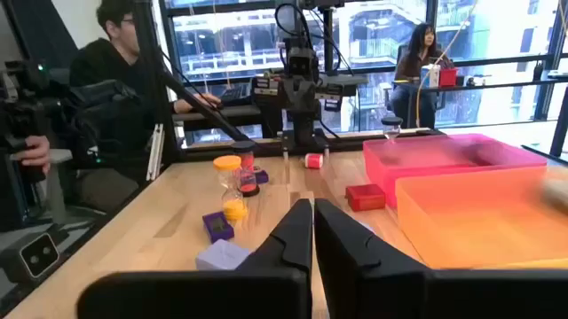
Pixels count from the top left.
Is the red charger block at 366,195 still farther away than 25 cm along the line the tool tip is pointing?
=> Yes.
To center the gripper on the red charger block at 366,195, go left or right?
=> Right for the red charger block at 366,195.
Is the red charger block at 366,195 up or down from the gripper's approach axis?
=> The gripper should go down.
